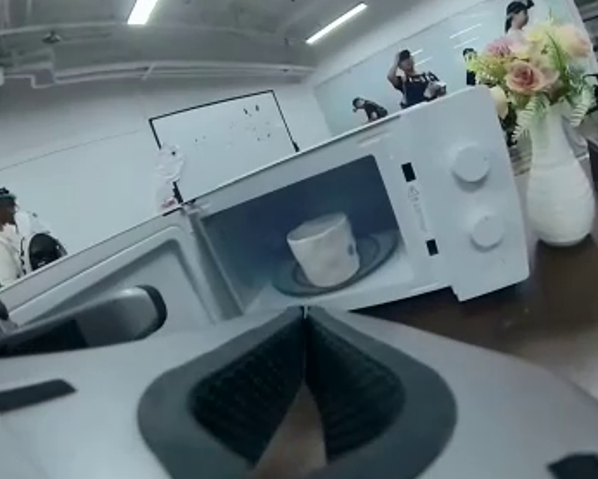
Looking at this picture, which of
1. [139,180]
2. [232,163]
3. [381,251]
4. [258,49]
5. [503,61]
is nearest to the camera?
[503,61]

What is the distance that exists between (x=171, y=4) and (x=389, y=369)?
4.310m

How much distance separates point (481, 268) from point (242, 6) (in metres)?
4.750

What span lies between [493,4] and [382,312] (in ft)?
17.799

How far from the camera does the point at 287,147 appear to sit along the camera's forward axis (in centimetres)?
238.3

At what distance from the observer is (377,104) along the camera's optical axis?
14.441 feet

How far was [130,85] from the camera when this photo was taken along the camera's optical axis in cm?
268.3

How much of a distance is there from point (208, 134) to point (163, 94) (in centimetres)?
189.8

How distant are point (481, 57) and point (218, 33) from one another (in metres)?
4.405

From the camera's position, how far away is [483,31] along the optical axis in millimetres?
2904

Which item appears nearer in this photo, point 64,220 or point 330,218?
point 330,218

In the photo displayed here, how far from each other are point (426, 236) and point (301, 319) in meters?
0.259

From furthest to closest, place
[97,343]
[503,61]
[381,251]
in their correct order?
1. [381,251]
2. [503,61]
3. [97,343]

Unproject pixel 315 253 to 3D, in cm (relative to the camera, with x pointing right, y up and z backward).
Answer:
(2.4, -2.1, -38.6)

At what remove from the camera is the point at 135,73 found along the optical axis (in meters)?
2.434

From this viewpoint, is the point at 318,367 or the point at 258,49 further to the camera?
the point at 258,49

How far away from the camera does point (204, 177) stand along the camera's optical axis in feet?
6.407

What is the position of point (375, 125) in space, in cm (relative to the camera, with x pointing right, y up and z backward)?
(9.0, 12.9, -27.3)

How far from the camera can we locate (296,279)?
1.485ft

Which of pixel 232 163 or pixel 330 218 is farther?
pixel 232 163

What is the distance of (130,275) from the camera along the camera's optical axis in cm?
30.4

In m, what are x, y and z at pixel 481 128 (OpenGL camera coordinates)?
(0.187, 0.105, -0.215)

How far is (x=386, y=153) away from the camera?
0.285m
